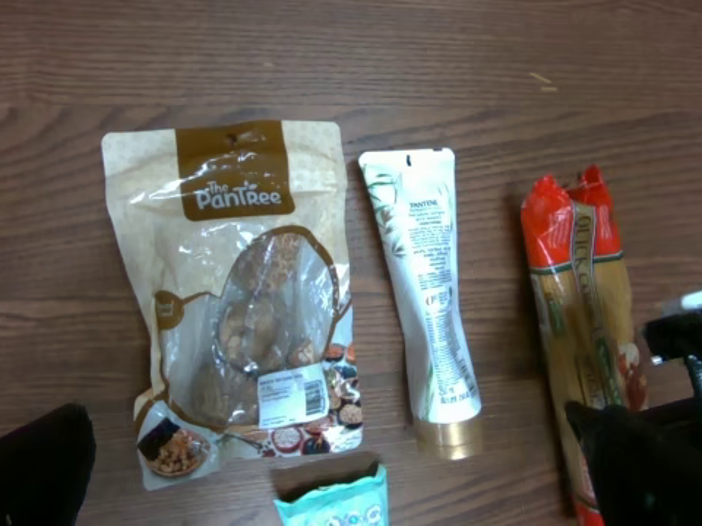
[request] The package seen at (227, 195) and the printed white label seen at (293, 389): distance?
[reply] 0.133 m
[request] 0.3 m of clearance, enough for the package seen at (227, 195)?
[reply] Yes
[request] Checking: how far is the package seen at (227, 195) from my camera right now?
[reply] 0.296 m
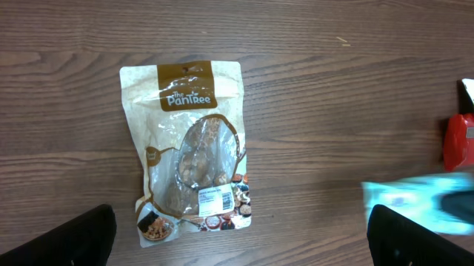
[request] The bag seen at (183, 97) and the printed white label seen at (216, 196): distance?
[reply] 0.134 m
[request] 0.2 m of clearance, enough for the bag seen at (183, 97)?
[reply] Yes
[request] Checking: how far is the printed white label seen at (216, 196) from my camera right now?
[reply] 0.313 m
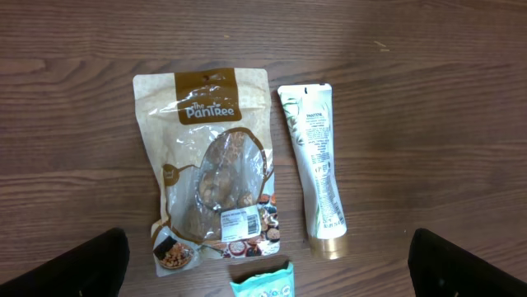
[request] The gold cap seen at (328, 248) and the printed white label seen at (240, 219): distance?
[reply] 0.107 m
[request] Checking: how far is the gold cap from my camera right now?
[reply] 0.311 m
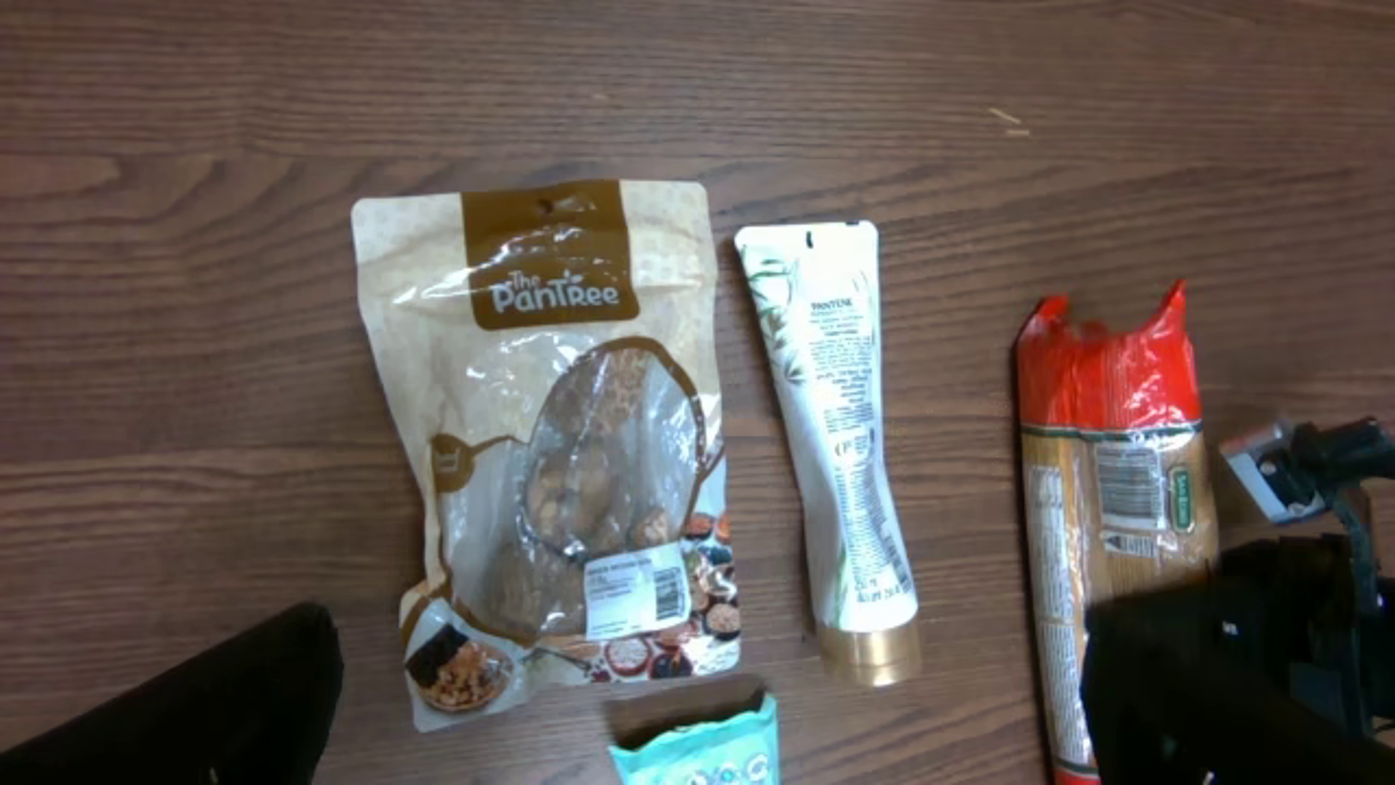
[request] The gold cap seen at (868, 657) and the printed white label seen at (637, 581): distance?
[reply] 0.107 m
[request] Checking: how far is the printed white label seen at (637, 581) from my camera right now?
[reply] 0.315 m
